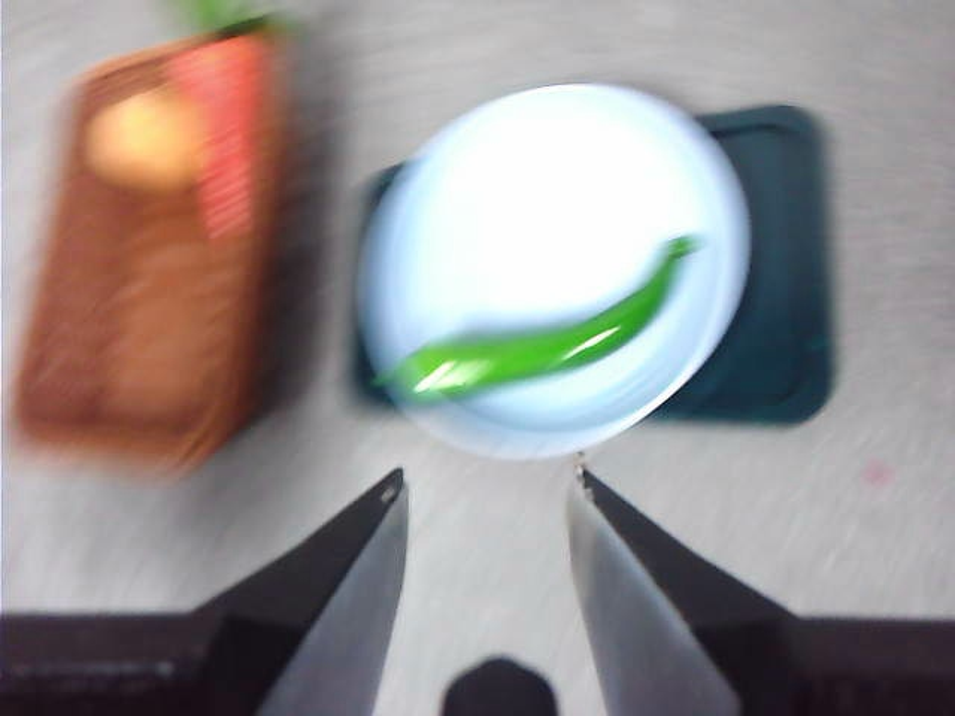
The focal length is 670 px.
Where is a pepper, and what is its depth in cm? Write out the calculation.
Location: (537, 340)
Edges: (405, 398), (671, 284)
Apparent size = √((671 - 405)² + (398 - 284)²) = 289 px
True size ≈ 14.8 cm
Distance from the camera = focal length · true size / apparent size = 670 · 14.8 / 289 = 34.3 cm
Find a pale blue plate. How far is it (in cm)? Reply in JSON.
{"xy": [552, 179], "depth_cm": 37.6}
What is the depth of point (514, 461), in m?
0.366
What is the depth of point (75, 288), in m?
0.465
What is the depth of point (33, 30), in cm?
64.1
